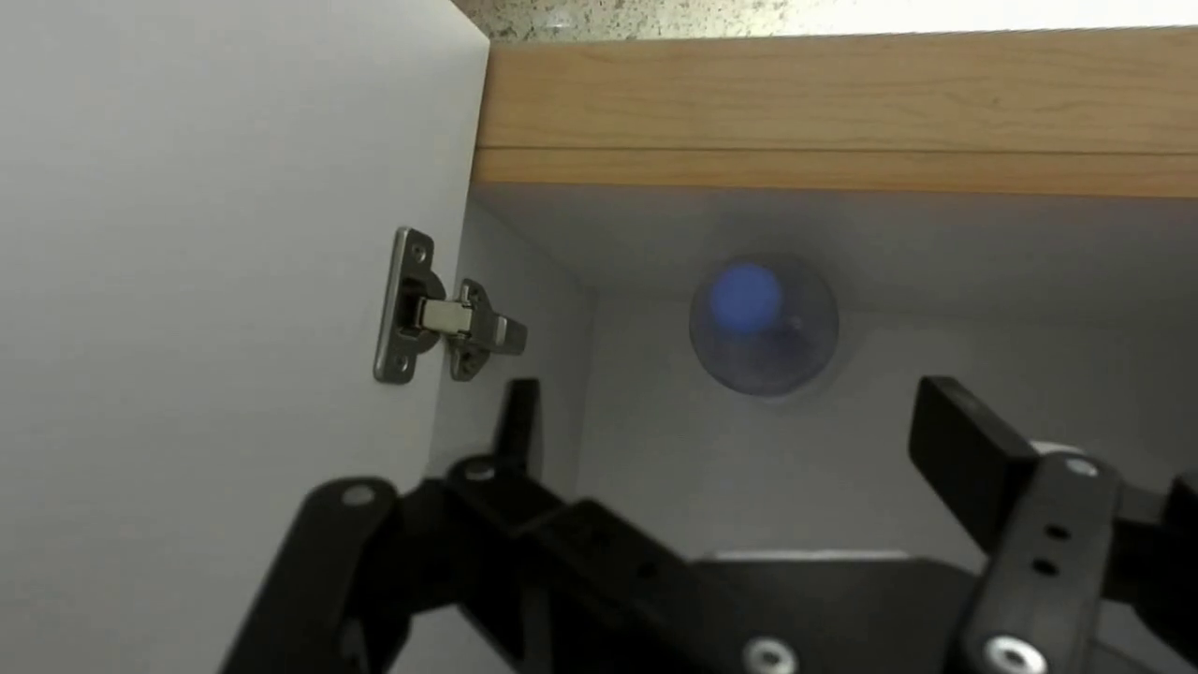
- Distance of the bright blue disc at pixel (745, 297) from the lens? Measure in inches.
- 11.7 inches
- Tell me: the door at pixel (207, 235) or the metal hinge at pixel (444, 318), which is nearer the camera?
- the door
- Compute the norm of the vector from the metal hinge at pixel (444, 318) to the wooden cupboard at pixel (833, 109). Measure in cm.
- 18.4 centimetres
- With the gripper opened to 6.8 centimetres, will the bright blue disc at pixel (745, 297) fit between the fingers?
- yes
